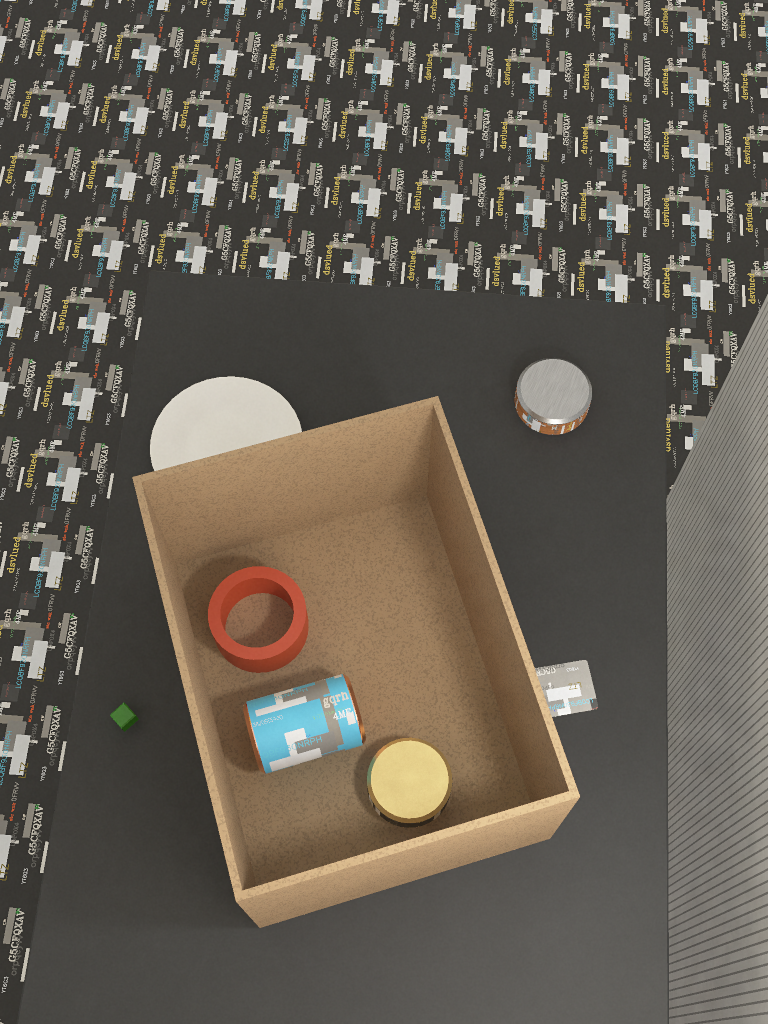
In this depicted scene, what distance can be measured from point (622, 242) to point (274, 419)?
51.73 inches

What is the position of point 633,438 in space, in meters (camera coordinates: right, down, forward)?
(0.283, -0.083, 1.482)

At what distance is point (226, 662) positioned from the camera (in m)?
1.376

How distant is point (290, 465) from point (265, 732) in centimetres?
26.2

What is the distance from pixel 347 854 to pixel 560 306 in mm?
682

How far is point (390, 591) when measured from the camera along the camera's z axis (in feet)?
4.617

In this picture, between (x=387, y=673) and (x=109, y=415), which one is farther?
(x=109, y=415)

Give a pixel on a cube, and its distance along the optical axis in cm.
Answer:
[124,717], 133.7 cm

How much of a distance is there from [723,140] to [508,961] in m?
1.932

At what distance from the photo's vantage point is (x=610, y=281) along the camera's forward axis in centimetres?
253.6

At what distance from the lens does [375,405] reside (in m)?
1.499

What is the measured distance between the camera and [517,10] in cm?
280.4

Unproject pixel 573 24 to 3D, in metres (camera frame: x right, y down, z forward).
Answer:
(0.405, -1.041, 2.789)

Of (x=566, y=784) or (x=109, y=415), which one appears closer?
(x=566, y=784)

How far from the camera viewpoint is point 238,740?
1.344 m

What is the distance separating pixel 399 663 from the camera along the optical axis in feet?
4.513

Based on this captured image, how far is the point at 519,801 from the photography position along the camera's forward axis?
4.327ft

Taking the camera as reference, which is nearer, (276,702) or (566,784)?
(566,784)
